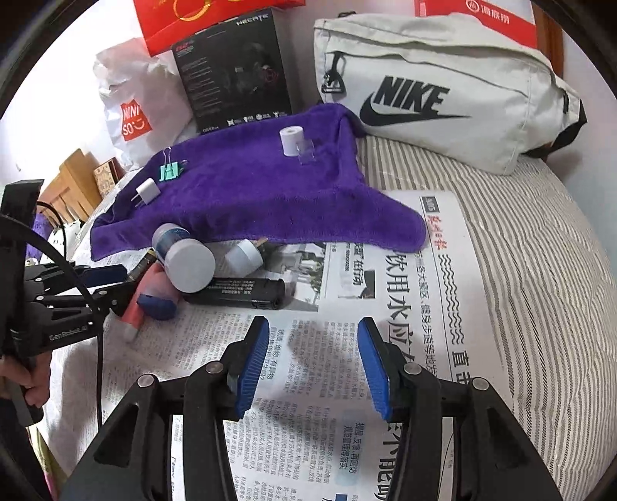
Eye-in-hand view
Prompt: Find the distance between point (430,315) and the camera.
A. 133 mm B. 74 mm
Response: A

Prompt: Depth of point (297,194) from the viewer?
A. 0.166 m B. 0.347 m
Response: A

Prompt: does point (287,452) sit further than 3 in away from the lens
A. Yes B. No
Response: A

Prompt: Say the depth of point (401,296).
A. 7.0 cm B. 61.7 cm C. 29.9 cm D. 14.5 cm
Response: D

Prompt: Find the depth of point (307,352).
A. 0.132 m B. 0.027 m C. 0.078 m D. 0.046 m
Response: A

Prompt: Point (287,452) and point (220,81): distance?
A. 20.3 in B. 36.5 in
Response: A

